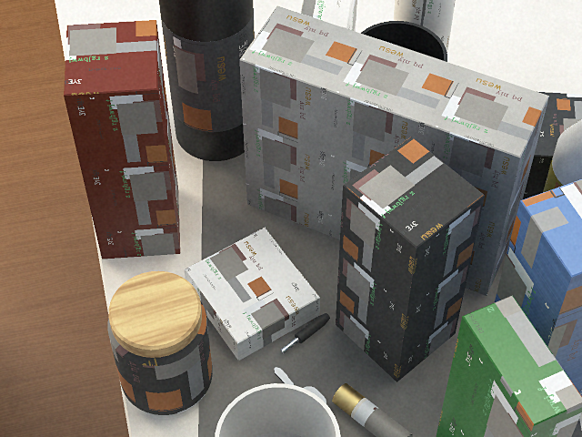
**Question:** Give your best guess for how wide the jar located at (160, 342) is.
(A) 7.0 cm (B) 10.1 cm
**Answer:** A

**Question:** the depth at the box located at (372, 106)?
(A) 377.2 cm (B) 229.4 cm (C) 84.8 cm (D) 139.5 cm
**Answer:** C

